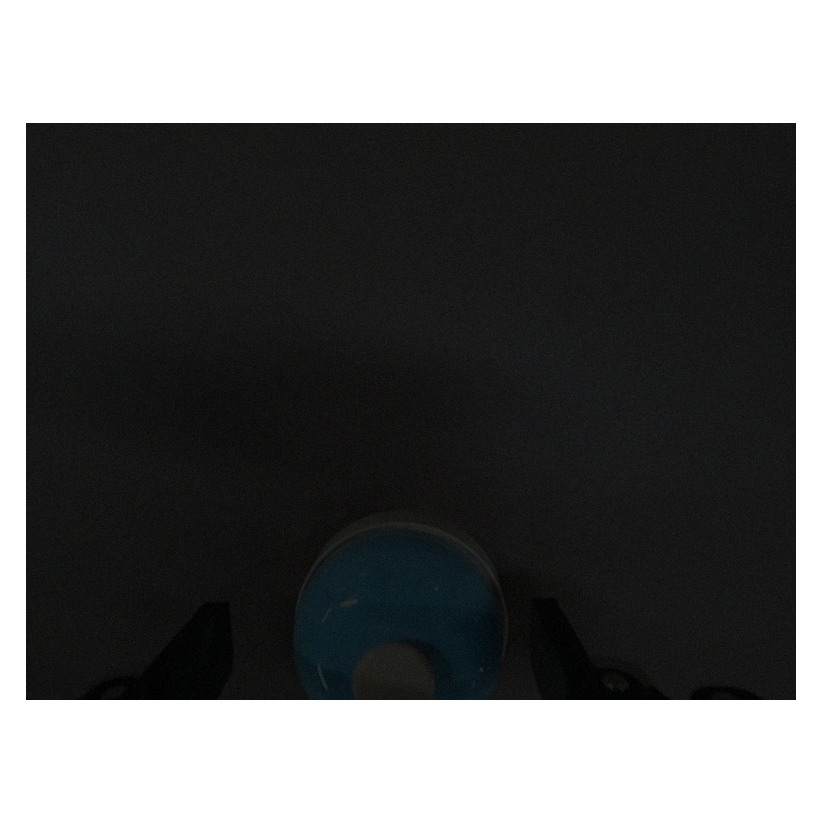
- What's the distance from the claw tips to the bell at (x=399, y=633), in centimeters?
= 4.0
